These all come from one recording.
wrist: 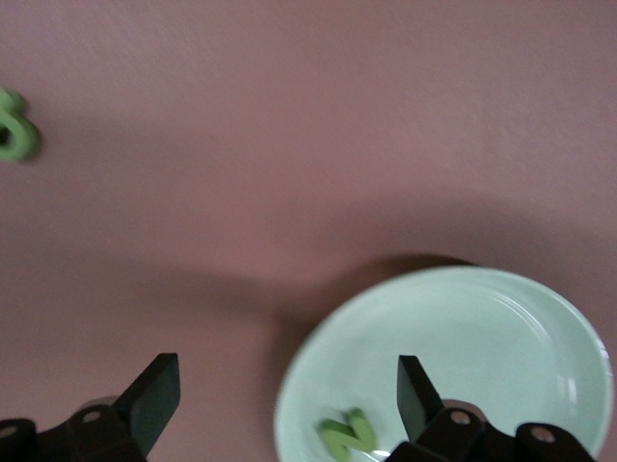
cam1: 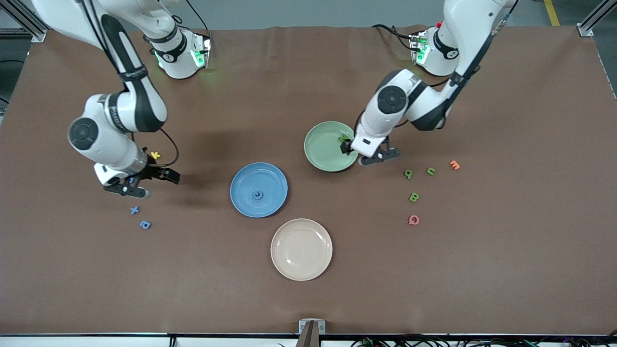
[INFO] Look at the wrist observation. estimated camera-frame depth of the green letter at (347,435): 237 mm
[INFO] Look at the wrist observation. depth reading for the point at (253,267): 218 mm
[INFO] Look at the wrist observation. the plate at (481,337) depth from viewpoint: 230 mm
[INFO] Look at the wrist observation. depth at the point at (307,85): 194 mm
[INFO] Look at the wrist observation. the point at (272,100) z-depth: 195 mm
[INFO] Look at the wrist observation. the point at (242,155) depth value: 202 mm
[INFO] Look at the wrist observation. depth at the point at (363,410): 241 mm
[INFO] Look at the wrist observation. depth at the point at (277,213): 211 mm
